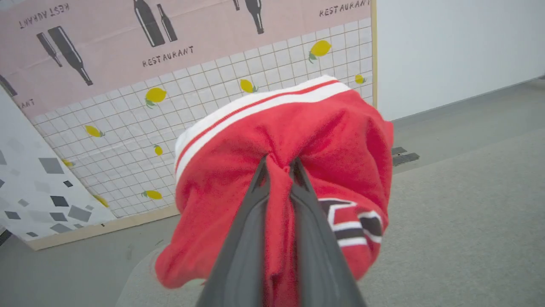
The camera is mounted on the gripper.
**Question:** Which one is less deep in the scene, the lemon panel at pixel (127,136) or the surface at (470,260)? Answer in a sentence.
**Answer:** The surface at (470,260) is nearer.

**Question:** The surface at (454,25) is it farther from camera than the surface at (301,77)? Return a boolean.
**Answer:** True

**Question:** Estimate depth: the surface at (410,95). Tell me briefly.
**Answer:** Somewhere near 105.6 centimeters.

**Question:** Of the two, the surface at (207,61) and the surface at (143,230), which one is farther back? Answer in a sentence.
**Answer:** The farther one is the surface at (143,230).

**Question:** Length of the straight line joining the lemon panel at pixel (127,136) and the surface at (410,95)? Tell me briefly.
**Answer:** roughly 131.1 centimeters

